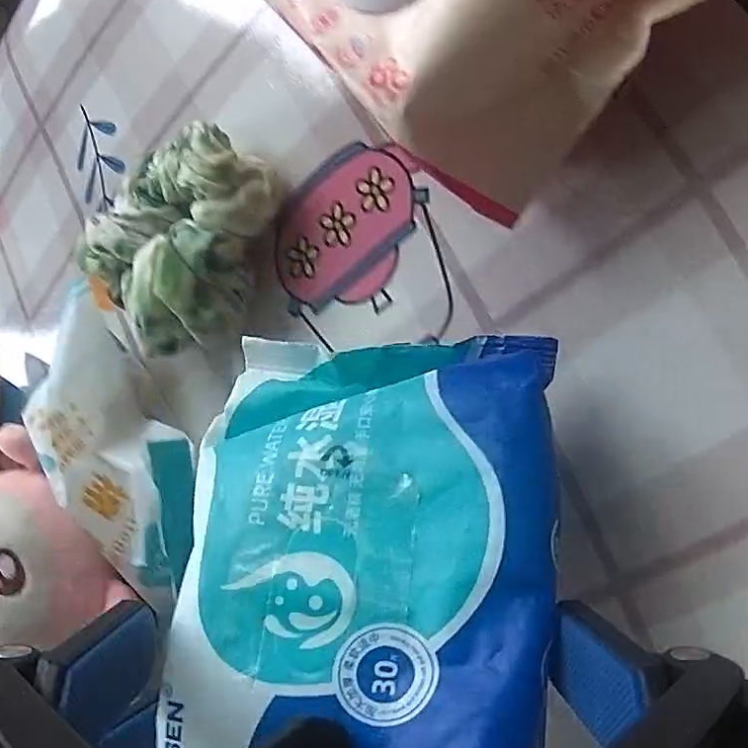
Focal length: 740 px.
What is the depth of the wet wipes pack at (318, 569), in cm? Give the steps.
Actual size ≈ 6.9 cm
Edge pixels: (188, 562), (554, 583)
Apparent size = √((554 − 188)² + (583 − 562)²) = 367 px
Depth = focal length × actual size / apparent size = 740 × 6.9 / 367 = 13.9 cm
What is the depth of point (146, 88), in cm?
28.4
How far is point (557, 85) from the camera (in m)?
0.154
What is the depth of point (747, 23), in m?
0.144
